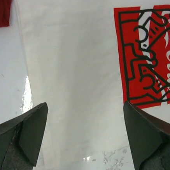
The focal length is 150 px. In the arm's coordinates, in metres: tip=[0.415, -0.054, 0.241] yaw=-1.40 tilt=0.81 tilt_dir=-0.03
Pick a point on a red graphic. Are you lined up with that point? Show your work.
Red graphic: at (158, 58)
Where the gripper would land if lowered straight down: (66, 85)
Error right in the picture: about 0.246 m
Error up in the picture: about 0.068 m
Picture right, in the arm's axes = (cos(yaw), sin(yaw)) = (cos(-1.40), sin(-1.40)) = (0.170, -0.985)
Picture up, in the arm's axes = (-sin(yaw), cos(yaw)) = (0.985, 0.170)
Move = error right * picture right + error up * picture up = 0.246 * (0.170, -0.985) + 0.068 * (0.985, 0.170) = (0.109, -0.231) m
Goal = tip + move = (0.415, -0.054) + (0.109, -0.231) = (0.524, -0.285) m
Distance to move = sqrt(0.109^2 + (-0.231)^2) = 0.255 m
Lined up (within 0.02 m)? 0.255 >= 0.02, so no
